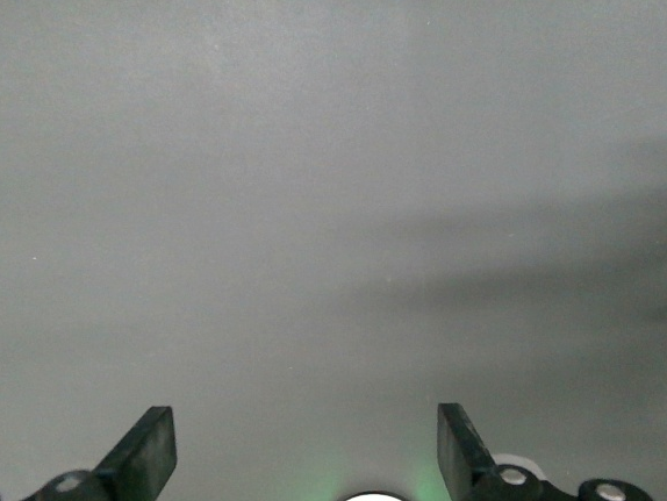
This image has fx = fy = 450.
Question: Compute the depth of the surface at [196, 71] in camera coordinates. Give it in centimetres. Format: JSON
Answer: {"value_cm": 50.3}

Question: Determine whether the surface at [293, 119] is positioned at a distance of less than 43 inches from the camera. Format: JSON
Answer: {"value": true}

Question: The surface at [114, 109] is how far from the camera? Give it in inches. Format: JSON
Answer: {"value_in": 20.5}

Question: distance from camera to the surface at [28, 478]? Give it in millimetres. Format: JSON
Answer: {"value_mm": 691}

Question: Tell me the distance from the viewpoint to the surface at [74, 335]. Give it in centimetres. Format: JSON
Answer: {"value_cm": 61.2}

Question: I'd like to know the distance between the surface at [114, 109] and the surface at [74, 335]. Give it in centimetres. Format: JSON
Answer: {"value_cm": 31.0}

